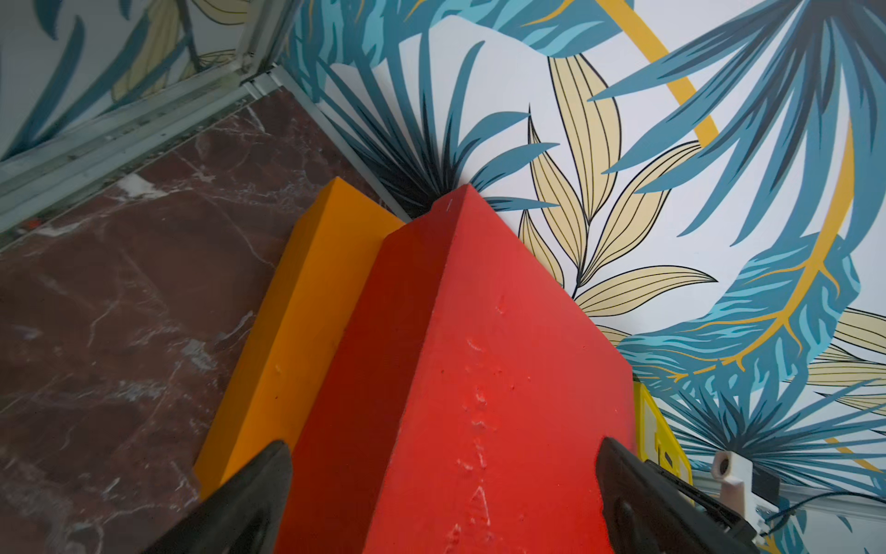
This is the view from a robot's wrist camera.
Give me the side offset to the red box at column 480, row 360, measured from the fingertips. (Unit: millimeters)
Right 26 mm
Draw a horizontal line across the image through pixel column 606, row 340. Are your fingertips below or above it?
Below
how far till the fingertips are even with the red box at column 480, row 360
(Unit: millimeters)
102 mm
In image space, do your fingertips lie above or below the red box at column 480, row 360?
Below
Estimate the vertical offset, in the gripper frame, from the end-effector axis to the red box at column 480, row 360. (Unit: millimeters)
Down 56 mm
